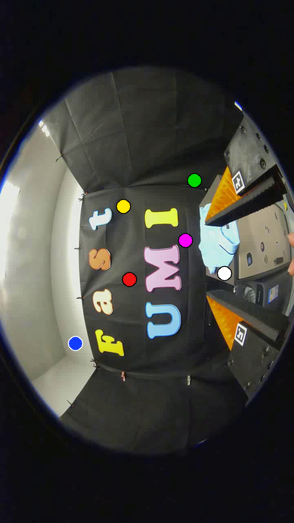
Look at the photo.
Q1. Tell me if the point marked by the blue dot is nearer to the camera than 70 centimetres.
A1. No

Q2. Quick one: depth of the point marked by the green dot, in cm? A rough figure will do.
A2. 102 centimetres

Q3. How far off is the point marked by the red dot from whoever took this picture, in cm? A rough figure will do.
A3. 110 centimetres

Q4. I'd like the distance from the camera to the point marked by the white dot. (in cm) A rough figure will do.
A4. 43 centimetres

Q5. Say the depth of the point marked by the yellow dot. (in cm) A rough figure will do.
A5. 116 centimetres

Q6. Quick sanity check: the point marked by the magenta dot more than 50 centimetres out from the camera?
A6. Yes

